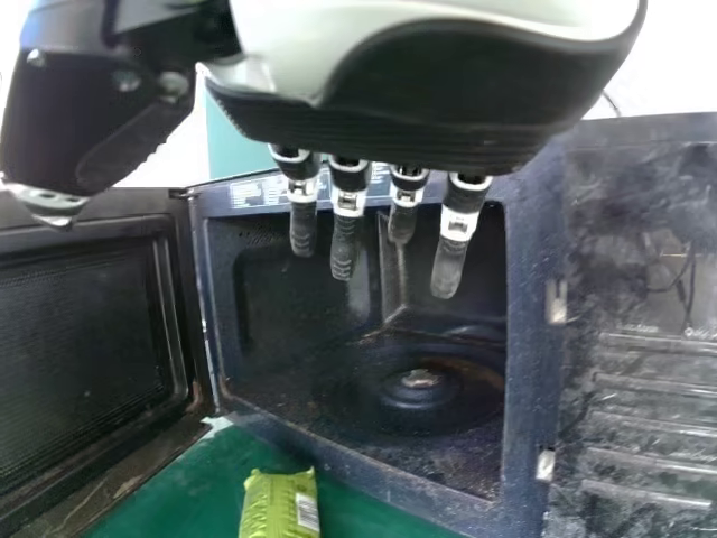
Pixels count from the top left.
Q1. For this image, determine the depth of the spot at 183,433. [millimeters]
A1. 320 mm

